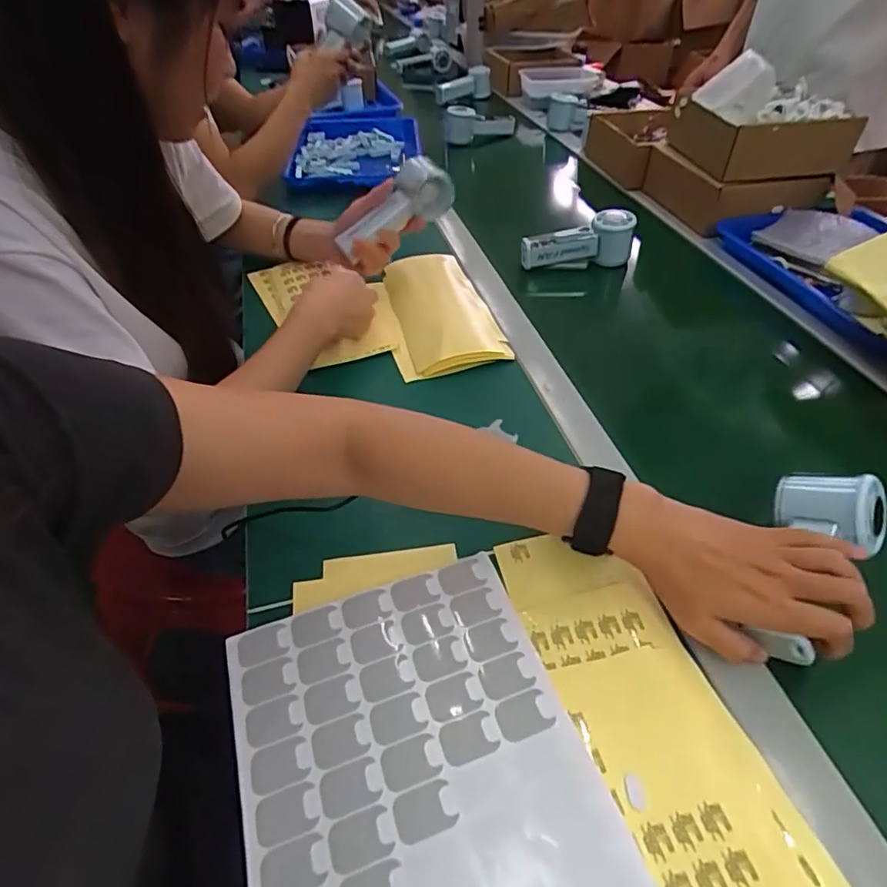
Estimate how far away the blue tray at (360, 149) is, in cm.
106.9
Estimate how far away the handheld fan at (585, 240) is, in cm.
76.6
